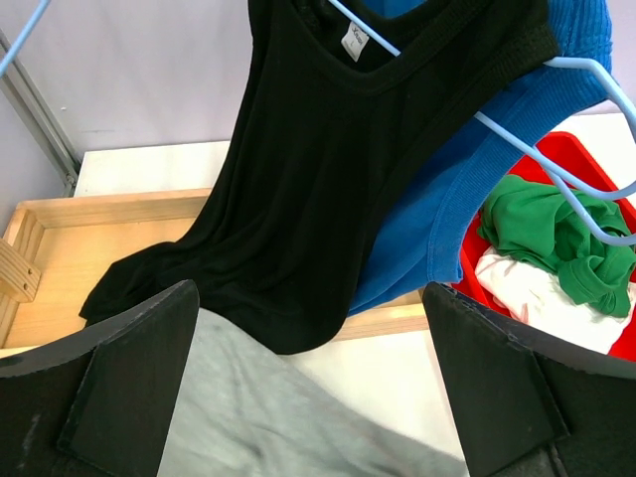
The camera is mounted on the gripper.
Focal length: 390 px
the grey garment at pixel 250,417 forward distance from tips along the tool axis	0.049 meters.
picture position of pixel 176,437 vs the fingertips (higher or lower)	Lower.
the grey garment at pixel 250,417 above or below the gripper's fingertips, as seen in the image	Below.
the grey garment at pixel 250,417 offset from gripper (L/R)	Left 0.076 meters.
